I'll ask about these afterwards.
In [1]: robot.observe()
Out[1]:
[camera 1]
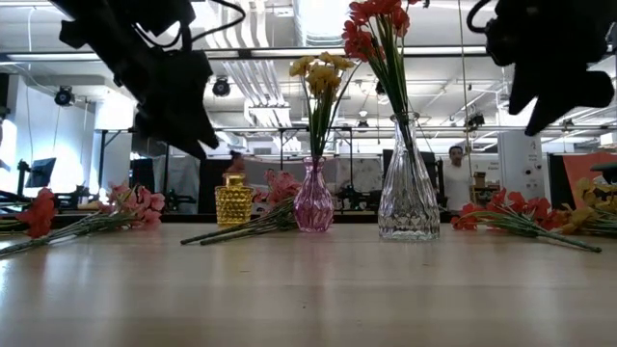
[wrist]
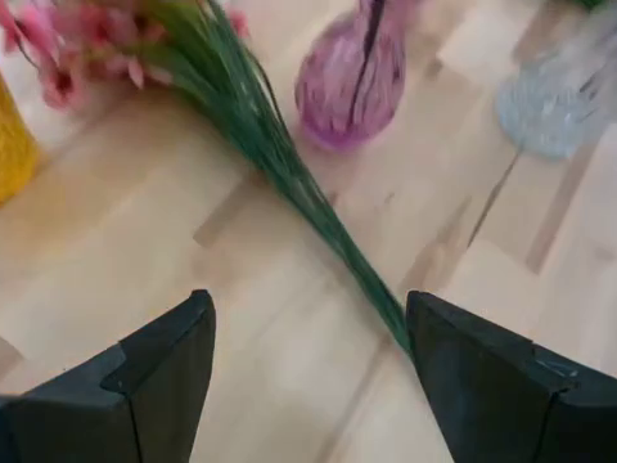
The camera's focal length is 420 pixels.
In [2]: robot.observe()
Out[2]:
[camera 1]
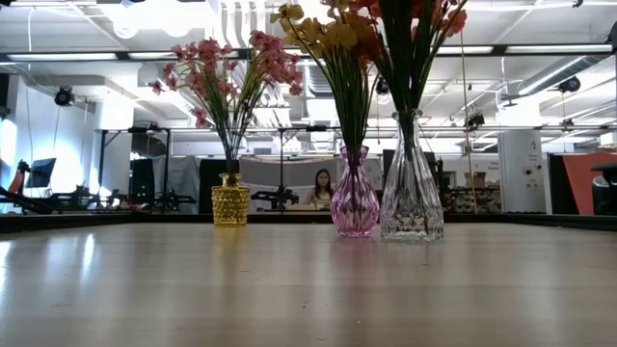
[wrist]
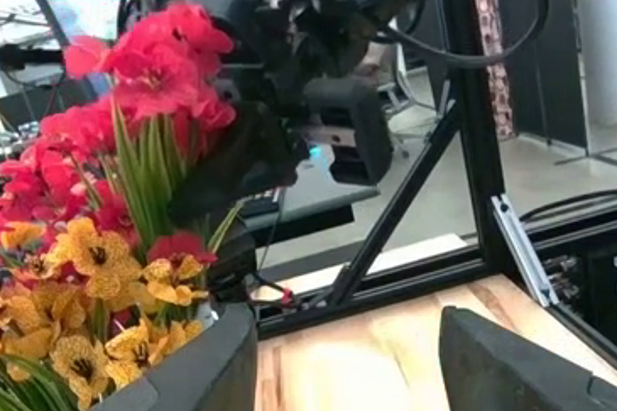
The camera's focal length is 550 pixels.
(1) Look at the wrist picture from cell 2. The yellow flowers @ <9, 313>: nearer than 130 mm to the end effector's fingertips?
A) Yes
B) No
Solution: B
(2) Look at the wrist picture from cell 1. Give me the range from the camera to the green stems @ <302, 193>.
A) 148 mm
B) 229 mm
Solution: B
